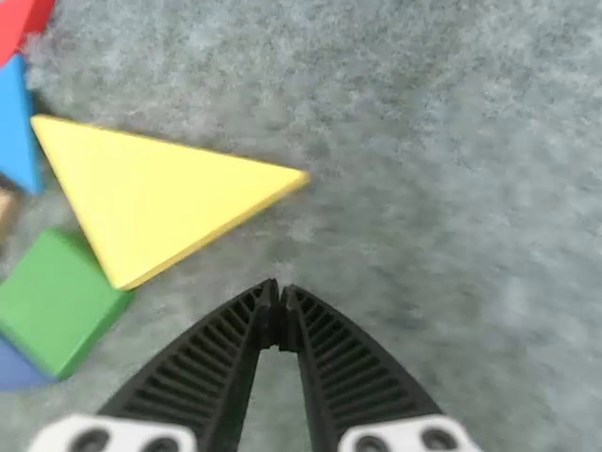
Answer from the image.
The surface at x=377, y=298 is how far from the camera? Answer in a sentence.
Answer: I'd estimate 5.3in.
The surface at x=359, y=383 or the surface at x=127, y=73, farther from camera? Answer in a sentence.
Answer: The farther one is the surface at x=127, y=73.
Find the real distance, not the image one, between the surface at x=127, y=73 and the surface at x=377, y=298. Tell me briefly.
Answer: Looks like 4.5in.
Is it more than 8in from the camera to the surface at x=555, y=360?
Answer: no
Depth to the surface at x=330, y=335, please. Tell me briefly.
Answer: Looks like 4.3in.
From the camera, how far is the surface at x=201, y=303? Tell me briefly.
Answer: 5.5in from the camera.
